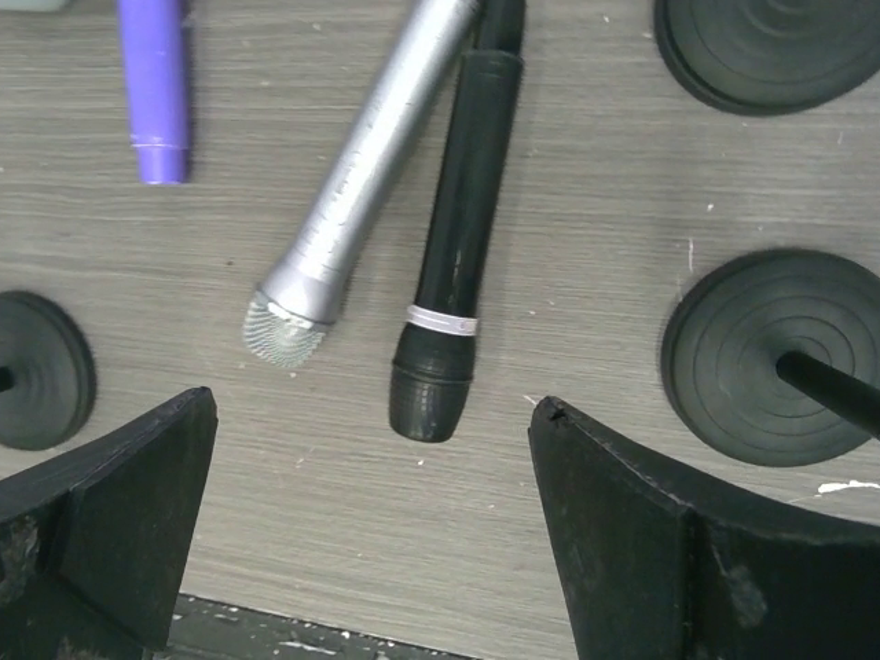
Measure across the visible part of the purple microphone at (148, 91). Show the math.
Real size ~ 3.2 cm
Endpoints: (126, 93), (184, 89)
Apparent size = sqrt((184 - 126)**2 + (93 - 89)**2) = 58 px
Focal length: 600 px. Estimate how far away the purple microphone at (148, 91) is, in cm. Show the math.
Depth = focal length * real size / apparent size = 600 * 3.2 / 58 = 33.1 cm
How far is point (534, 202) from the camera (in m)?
0.320
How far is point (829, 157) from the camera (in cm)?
28.5
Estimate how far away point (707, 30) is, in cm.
27.4
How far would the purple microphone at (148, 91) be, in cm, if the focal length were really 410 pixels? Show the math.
Depth = focal length * real size / apparent size = 410 * 3.2 / 58 = 22.6 cm
